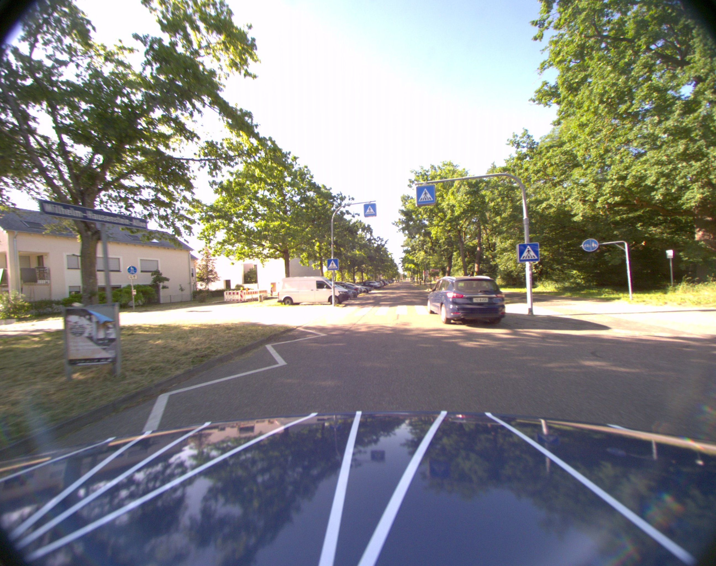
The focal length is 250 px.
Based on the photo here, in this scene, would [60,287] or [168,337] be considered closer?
[168,337]

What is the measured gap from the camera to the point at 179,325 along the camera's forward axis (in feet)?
37.0

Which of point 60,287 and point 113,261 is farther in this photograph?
point 113,261

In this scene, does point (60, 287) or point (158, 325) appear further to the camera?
point (60, 287)

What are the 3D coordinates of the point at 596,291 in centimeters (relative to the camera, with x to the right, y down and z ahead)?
(1692, 43, 1792)

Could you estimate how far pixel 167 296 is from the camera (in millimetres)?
30893

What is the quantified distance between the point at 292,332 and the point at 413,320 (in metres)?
4.82

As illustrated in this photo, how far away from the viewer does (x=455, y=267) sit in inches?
1791

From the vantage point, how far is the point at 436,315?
979 cm

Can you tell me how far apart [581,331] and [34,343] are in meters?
17.3

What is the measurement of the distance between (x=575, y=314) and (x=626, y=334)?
3.34 meters

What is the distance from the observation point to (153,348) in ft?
20.9

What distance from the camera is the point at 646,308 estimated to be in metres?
10.6

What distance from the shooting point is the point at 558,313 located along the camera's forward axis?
431 inches

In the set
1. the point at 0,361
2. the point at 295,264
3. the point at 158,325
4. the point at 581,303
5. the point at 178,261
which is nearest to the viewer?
the point at 0,361

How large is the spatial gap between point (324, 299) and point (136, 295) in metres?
21.1

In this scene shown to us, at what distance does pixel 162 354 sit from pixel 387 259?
6756 cm

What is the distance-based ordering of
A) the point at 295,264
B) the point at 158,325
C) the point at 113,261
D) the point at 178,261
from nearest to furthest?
the point at 158,325, the point at 113,261, the point at 178,261, the point at 295,264

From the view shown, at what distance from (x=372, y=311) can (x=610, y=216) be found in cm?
2175

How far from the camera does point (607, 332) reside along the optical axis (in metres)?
7.46

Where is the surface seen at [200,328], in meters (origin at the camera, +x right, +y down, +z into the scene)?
(-6.09, 1.65, 9.66)

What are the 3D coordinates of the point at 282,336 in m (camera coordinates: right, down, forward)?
(-2.46, 1.63, 8.04)

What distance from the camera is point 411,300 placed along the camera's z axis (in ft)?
65.6
